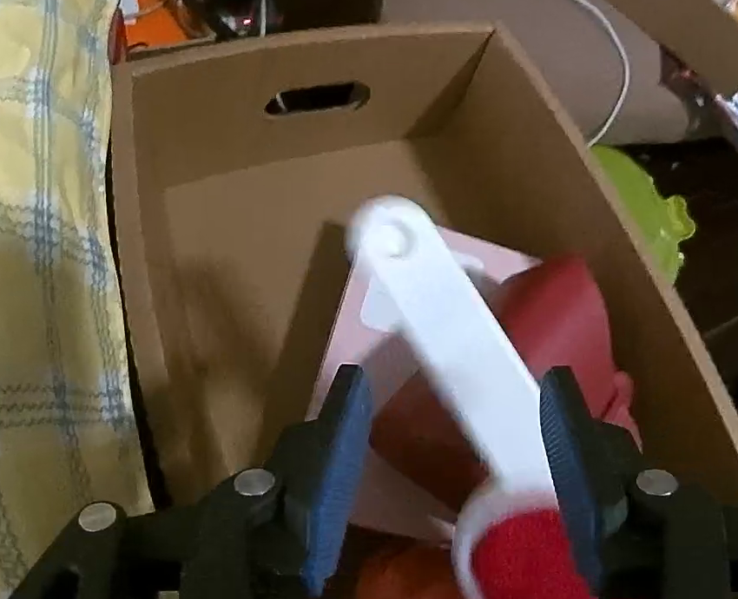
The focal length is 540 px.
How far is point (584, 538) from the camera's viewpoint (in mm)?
73

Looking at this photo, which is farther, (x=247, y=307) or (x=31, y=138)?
(x=247, y=307)

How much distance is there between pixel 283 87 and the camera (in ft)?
0.991

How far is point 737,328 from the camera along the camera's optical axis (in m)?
0.867

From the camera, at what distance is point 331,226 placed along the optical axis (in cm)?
35.7

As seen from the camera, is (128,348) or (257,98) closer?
(128,348)

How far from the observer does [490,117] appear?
33.2 centimetres

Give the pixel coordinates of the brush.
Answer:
(458, 353)

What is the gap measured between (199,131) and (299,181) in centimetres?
8.3

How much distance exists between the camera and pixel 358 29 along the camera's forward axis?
0.936ft

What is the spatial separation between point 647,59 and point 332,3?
0.355 m

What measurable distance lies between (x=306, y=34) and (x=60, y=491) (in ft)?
0.861

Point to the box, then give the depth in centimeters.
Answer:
[641, 241], 24.8 centimeters

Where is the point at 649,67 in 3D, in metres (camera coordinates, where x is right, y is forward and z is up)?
(0.302, 0.488, 0.252)

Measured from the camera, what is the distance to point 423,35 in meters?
0.294

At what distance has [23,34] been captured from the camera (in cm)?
13.6

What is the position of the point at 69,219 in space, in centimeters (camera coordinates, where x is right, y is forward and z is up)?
(-8.9, 14.0, 2.1)

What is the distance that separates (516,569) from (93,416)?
0.129 meters

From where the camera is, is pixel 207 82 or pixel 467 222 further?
pixel 467 222
